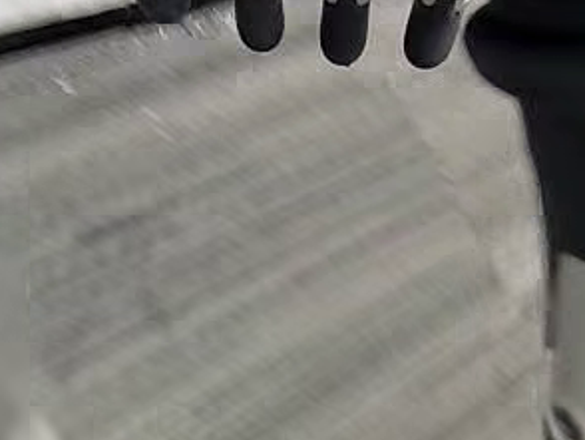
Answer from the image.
[request] Is the spot at pixel (498, 435) more in the foreground than the spot at pixel (46, 221)? Yes or no?
[reply] No
[request] Please compute the straight-line distance between the spot at pixel (498, 435) and the spot at pixel (207, 233).
[reply] 39.9 centimetres
[request] what is distance of the spot at pixel (60, 30) to the camera
[reply] 64.8 centimetres
[request] please estimate depth for the spot at pixel (502, 385)
[reply] 72.8 centimetres
[request] How far does the spot at pixel (347, 285) lie from the point of view of this shot?
[reply] 69.6 centimetres
[request] Estimate the true distance between the spot at pixel (347, 285) and the spot at pixel (400, 259).
[reply] 7.9 centimetres
